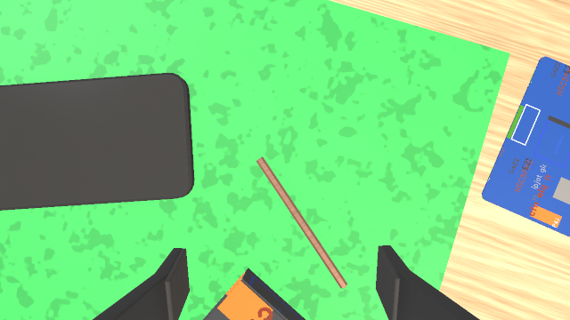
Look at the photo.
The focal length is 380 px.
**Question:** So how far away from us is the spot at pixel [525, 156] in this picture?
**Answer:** About 20.4 centimetres from the camera.

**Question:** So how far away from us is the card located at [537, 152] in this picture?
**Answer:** About 20.4 centimetres from the camera.

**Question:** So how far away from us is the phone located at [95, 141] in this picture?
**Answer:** About 20.4 centimetres from the camera.

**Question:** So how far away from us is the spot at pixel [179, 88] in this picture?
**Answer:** About 20.4 centimetres from the camera.

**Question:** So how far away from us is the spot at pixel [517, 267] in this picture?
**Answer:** About 20.3 centimetres from the camera.

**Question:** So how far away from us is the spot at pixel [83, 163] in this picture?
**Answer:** About 20.4 centimetres from the camera.

